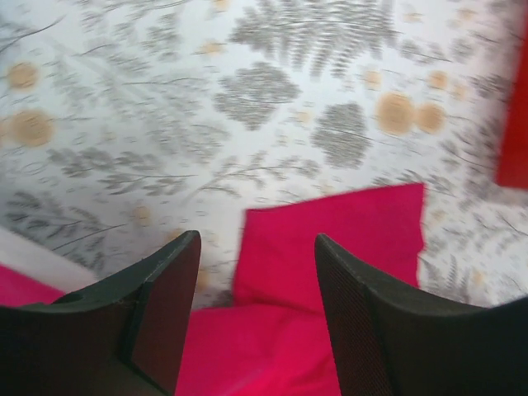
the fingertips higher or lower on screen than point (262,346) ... higher
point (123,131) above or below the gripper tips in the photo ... above
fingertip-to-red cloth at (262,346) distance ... 18.2 cm
